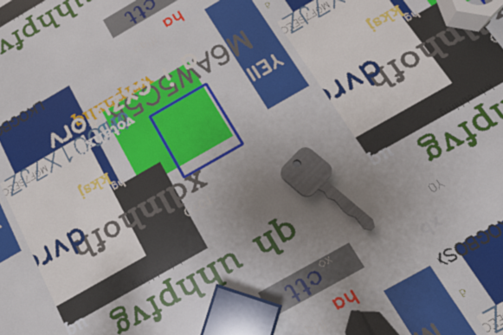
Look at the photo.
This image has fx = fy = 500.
What's the camera's distance to the key? [centimeters] Around 23.9 centimetres
Please find the distance between the cube and the gripper's fingertips. [centimeters] Around 10.4 centimetres
left or right of the gripper, the key? Right
